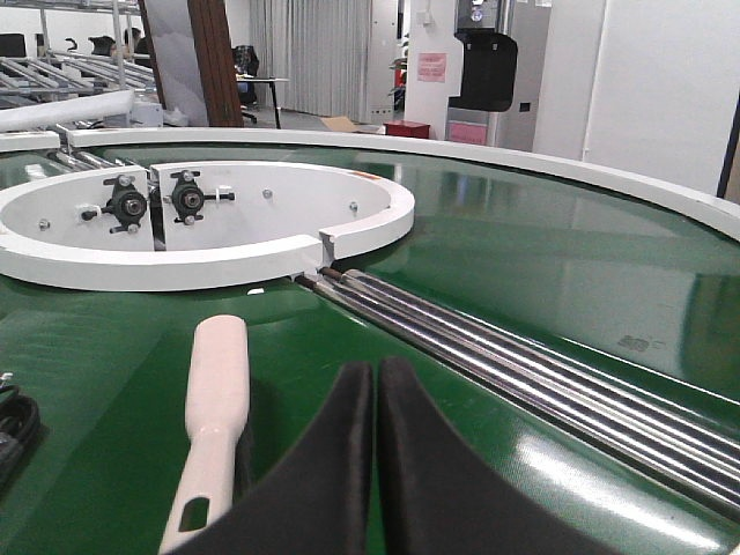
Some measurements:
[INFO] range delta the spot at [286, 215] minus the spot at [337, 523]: 110.1 cm
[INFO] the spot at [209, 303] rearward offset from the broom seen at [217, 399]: 26.4 cm
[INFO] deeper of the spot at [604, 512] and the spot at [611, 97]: the spot at [611, 97]
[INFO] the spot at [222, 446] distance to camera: 28.6 cm
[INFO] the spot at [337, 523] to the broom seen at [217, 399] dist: 29.6 cm
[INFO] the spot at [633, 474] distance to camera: 37.9 cm
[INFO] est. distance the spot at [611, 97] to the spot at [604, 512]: 350.4 cm
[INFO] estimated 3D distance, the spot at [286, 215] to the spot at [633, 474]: 88.8 cm
